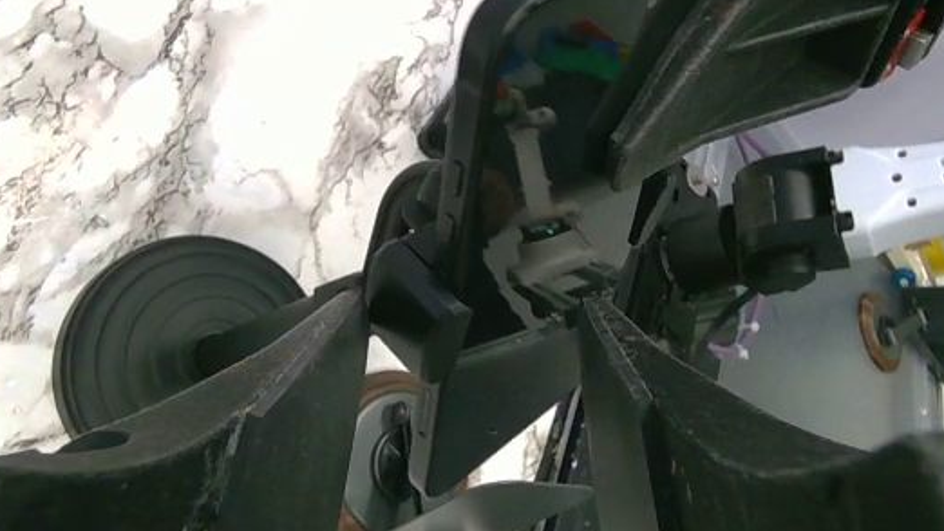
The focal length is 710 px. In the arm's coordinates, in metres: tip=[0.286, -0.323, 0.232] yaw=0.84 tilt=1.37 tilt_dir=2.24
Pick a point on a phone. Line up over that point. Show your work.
Phone: pixel (559, 42)
Spot straight below the gripper: (471, 312)
Offset right in the picture ~ -0.017 m (as if seen from straight overhead; perspective puts the point's pixel right of the landing spot)
Offset up in the picture ~ 0.035 m
Picture right, in the arm's axes = (cos(yaw), sin(yaw)) = (cos(0.84), sin(0.84)) = (0.667, 0.745)
Picture up, in the arm's axes = (-sin(yaw), cos(yaw)) = (-0.745, 0.667)
Move = offset right * picture right + offset up * picture up = -0.017 * (0.667, 0.745) + 0.035 * (-0.745, 0.667) = (-0.037, 0.011) m
Goal = tip + move = (0.286, -0.323) + (-0.037, 0.011) = (0.249, -0.312) m
Distance to move = sqrt((-0.037)**2 + 0.011**2) = 0.039 m
Lined up before the move (within 0.02 m)? 0.039 >= 0.02, so no
